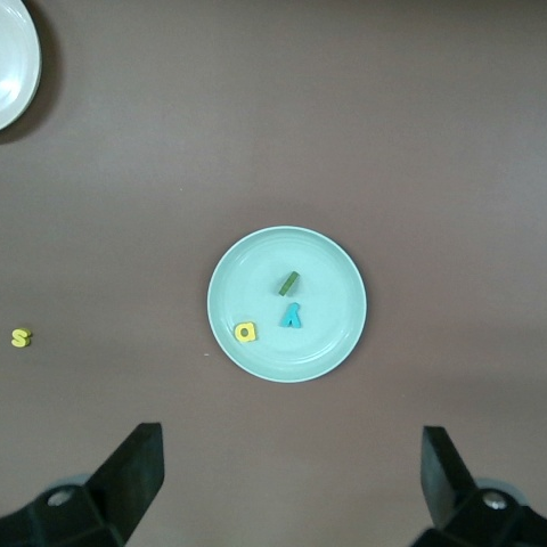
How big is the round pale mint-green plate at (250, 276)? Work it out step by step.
Actual span ≈ 19.8 cm
Edge pixels: (231, 248), (342, 359)
Span in pixels = √((342 - 231)² + (359 - 248)²) = 157 px
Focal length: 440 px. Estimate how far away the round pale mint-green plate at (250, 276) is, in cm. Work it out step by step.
Distance = focal length × actual span / span in pixels = 440 × 19.8 / 157 = 55.5 cm
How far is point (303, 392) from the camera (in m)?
0.589
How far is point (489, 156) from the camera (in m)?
0.539
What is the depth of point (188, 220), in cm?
56.2
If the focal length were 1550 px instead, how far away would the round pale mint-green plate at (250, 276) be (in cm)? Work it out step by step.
Distance = focal length × actual span / span in pixels = 1550 × 19.8 / 157 = 195.5 cm
